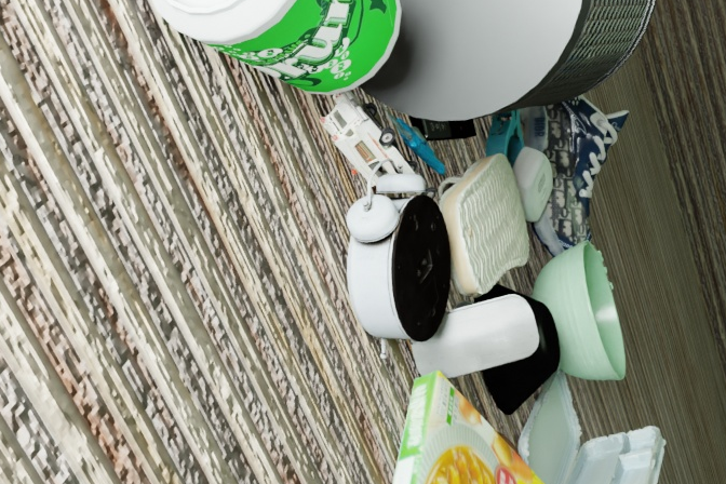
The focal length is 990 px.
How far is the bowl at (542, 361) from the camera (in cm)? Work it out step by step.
Opposite edges: (501, 285), (513, 413)
Real span across the view: about 11.6 cm
Span in pixels = sqrt((513 - 501)^2 + (413 - 285)^2) = 129 px
Depth = focal length * real span / span in pixels = 990 * 11.6 / 129 = 89.0 cm
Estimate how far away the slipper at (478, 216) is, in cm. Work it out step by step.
Opposite edges: (472, 164), (496, 284)
Real span across the view: about 10.2 cm
Span in pixels = sqrt((496 - 472)^2 + (284 - 164)^2) = 122 px
Depth = focal length * real span / span in pixels = 990 * 10.2 / 122 = 82.8 cm
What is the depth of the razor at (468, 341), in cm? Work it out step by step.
Opposite edges: (412, 354), (536, 321)
Real span across the view: about 9.6 cm
Span in pixels = sqrt((536 - 412)^2 + (354 - 321)^2) = 128 px
Depth = focal length * real span / span in pixels = 990 * 9.6 / 128 = 74.2 cm
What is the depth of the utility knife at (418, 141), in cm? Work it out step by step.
Opposite edges: (393, 115), (441, 175)
Real span across the view: about 5.7 cm
Span in pixels = sqrt((441 - 393)^2 + (175 - 115)^2) = 77 px
Depth = focal length * real span / span in pixels = 990 * 5.7 / 77 = 73.3 cm
